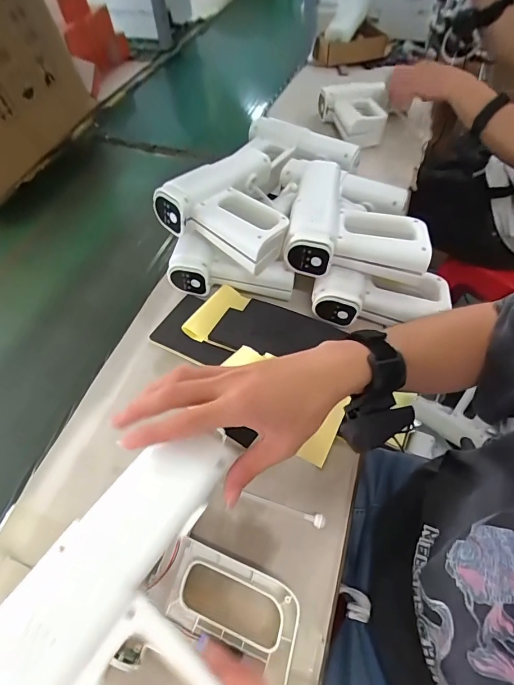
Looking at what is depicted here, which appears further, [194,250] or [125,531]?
[194,250]

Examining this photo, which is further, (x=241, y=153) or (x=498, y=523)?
(x=241, y=153)

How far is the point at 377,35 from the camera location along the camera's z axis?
3.022 ft

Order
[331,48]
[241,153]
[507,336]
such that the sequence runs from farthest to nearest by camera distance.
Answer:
1. [331,48]
2. [241,153]
3. [507,336]

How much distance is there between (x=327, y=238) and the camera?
476 millimetres

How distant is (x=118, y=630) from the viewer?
0.24 meters

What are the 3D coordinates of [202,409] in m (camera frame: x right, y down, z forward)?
(-0.038, 0.047, 0.268)

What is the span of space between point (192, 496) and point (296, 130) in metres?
0.69

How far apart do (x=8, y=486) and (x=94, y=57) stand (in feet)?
3.74

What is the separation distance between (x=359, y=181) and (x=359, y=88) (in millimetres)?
313

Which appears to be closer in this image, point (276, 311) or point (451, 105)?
point (276, 311)

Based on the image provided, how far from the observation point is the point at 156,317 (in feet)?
1.83

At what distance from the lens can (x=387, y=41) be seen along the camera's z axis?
3.024 ft

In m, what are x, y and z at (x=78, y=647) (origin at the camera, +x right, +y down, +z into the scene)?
(-0.106, 0.181, 0.226)

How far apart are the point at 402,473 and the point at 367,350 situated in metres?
0.34

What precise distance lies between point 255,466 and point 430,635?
25.6 centimetres

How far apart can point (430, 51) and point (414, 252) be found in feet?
2.55

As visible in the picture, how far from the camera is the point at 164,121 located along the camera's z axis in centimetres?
115.0

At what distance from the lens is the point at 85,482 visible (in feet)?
1.38

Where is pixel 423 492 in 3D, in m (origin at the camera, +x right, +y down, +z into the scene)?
(0.212, 0.191, 0.486)

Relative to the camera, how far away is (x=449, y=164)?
90.6 cm

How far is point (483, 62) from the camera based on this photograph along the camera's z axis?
105.6 centimetres

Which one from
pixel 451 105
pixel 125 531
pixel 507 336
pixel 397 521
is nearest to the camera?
pixel 125 531
